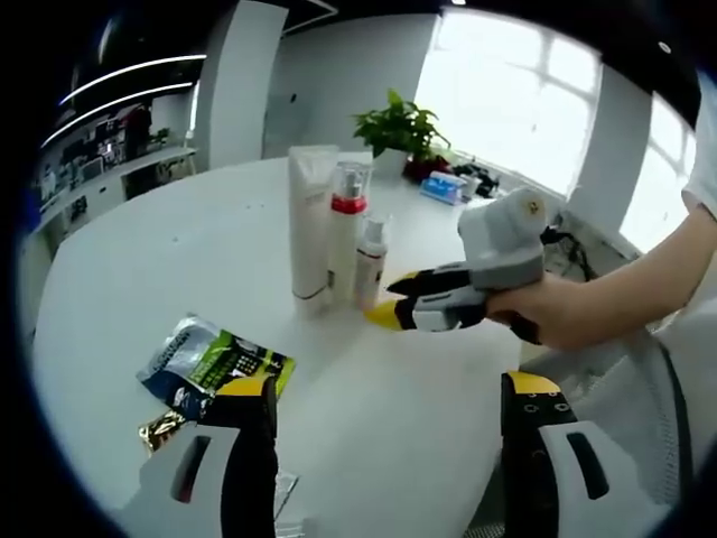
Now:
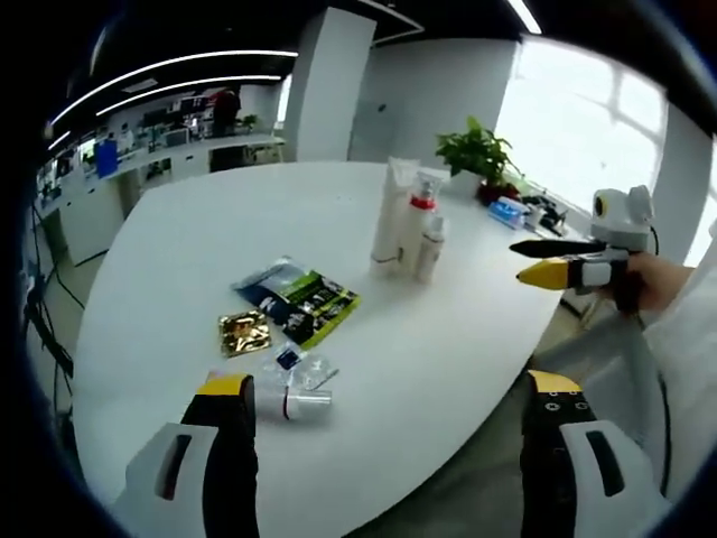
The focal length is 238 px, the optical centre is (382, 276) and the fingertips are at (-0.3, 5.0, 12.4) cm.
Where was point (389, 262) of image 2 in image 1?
[318, 295]
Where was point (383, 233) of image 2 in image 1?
[302, 257]
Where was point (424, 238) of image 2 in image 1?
[359, 254]
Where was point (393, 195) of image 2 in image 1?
[304, 202]
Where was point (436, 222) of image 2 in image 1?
[372, 230]
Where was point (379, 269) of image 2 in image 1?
[306, 307]
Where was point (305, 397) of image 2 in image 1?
out of view
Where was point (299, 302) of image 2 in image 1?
[216, 387]
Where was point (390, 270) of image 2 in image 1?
[321, 304]
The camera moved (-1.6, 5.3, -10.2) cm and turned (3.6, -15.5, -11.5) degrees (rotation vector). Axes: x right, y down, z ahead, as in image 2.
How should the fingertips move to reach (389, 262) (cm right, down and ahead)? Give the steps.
Match in image 1: (318, 295)
Lens distortion: small
Corrected for the turn = (318, 295) rotated by (-3.6, 15.5, 11.5) degrees = (379, 303)
Disparity in y = 303 - 262 = 41 px
Pixels from centre = 303 - 276 = 27 px
Depth = (focal length * move down - pixels from centre * move ahead) / disparity = (238 * 5.3 - 27 * (-10.2)) / 41 = (1261.4 - (-275.4)) / 41 = 1536.8 / 41 = 37.5 cm
Right of the camera = (x - centre x) * depth / focal length = (389 - 382) * 37.5 / 238 = 1.1 cm
Down from the camera = (y - centre y) * depth / focal length = (262 - 276) * 37.5 / 238 = -2.2 cm
Offset = (right, down, depth) - fingertips = (1.1, -2.2, 37.5) - (-0.3, 5.0, 12.4) = (1.4, -7.2, 25.1) cm
If I closed now, would that point be between the fingertips? no
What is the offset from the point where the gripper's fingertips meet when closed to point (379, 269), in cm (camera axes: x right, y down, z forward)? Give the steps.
Match in image 1: (306, 307)
Lens distortion: small
Corrected for the turn = (306, 307) rotated by (-3.6, 15.5, 11.5) degrees = (366, 312)
Disparity in y = 312 - 269 = 43 px
Pixels from centre = 312 - 276 = 36 px
Depth = (focal length * move down - pixels from centre * move ahead) / disparity = (238 * 5.3 - 36 * (-10.2)) / 43 = (1261.4 - (-367.2)) / 43 = 1628.6 / 43 = 37.9 cm
Right of the camera = (x - centre x) * depth / focal length = (379 - 382) * 37.9 / 238 = -0.5 cm
Down from the camera = (y - centre y) * depth / focal length = (269 - 276) * 37.9 / 238 = -1.1 cm
Offset = (right, down, depth) - fingertips = (-0.5, -1.1, 37.9) - (-0.3, 5.0, 12.4) = (-0.2, -6.1, 25.5) cm
If I closed now, would that point be between the fingertips? no
